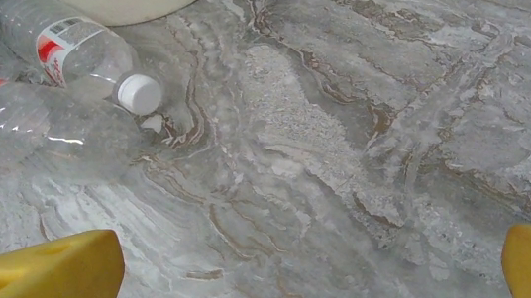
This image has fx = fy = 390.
If the bottle at (49,132) were packed so it is in the same image column as the white cap at (140,94), would that mean pushing it right?
[a] no
[b] yes
Answer: b
For a person standing opposite the camera and facing it, which side of the bottle at (49,132) is the white cap at (140,94) on from their point of view, left or right?
[a] left
[b] right
Answer: a
